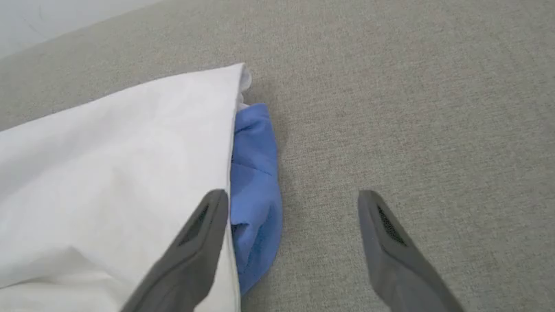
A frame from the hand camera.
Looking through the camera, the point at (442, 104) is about 8.0 inches away.
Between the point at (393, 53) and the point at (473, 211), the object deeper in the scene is the point at (393, 53).
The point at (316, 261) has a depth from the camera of 7.0 inches.
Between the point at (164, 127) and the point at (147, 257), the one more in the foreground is the point at (147, 257).
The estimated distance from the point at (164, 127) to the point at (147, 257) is 3.3 inches.
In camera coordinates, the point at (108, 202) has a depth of 8.0 inches.
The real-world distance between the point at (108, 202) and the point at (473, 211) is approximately 8.0 inches.
